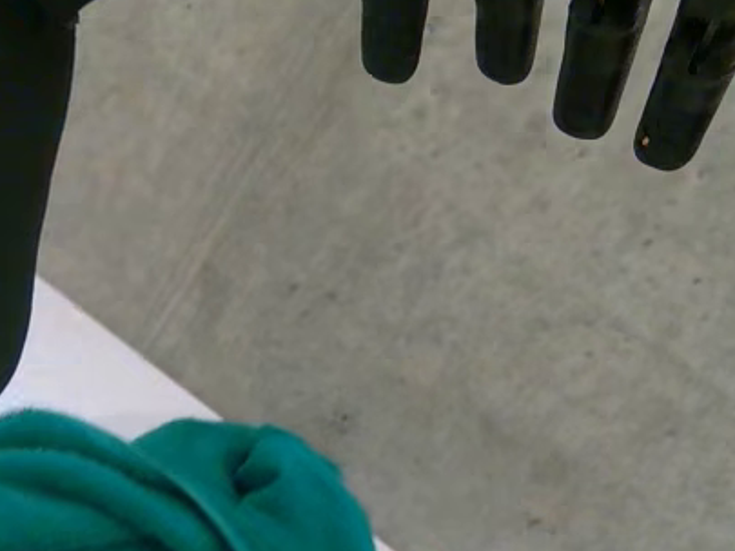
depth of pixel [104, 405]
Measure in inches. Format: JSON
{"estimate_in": 24}
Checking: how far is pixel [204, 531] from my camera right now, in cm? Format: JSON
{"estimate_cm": 41}
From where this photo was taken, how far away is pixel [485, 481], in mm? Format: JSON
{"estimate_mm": 658}
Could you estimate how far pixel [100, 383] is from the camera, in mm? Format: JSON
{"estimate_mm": 636}
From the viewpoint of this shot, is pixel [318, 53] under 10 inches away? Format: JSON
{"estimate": false}
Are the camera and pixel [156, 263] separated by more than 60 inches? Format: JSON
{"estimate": false}
